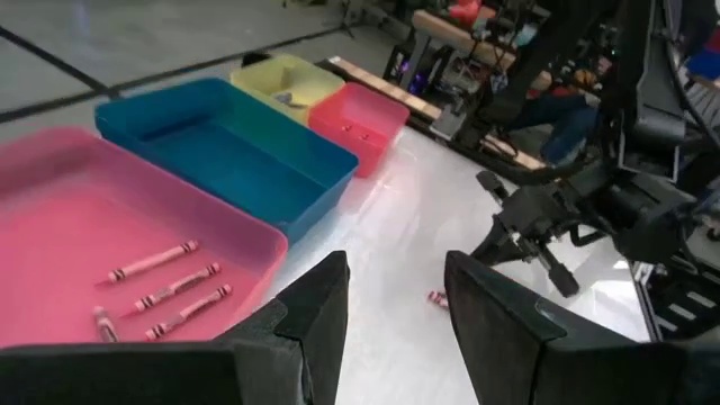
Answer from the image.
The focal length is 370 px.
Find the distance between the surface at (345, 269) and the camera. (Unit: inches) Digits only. 3.7
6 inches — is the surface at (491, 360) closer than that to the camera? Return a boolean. True
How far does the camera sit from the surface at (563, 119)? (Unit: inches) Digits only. 85.2
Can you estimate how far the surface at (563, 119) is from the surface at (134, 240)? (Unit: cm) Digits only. 236.5
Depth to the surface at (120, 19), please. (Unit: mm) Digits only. 2523
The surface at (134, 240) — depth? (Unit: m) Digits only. 0.352
